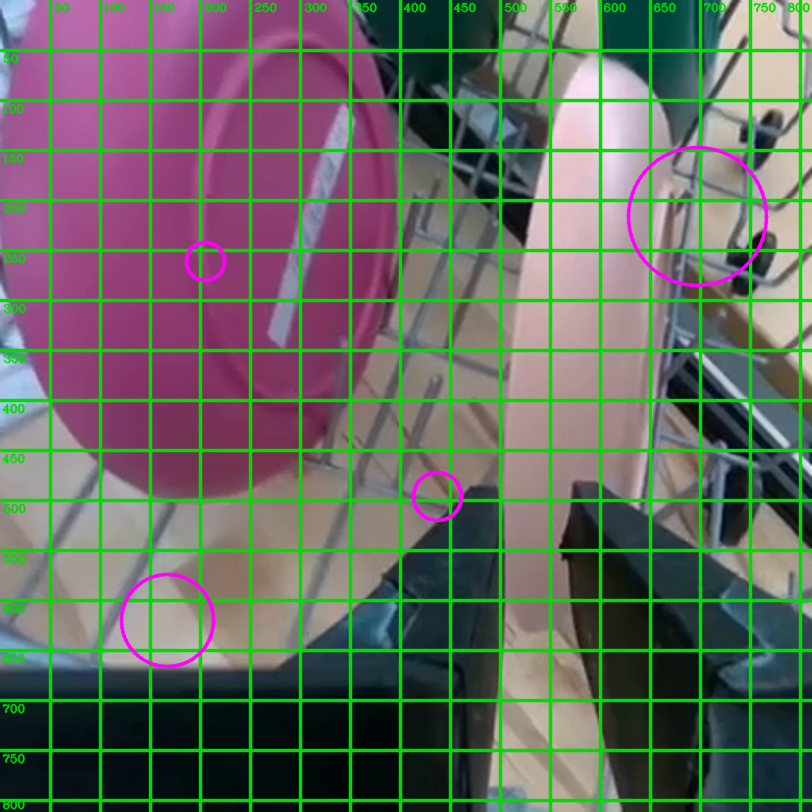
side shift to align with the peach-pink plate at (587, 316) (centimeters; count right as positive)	+1.6
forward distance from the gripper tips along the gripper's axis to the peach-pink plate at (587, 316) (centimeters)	6.3
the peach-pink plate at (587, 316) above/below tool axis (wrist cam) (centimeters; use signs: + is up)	+1.6
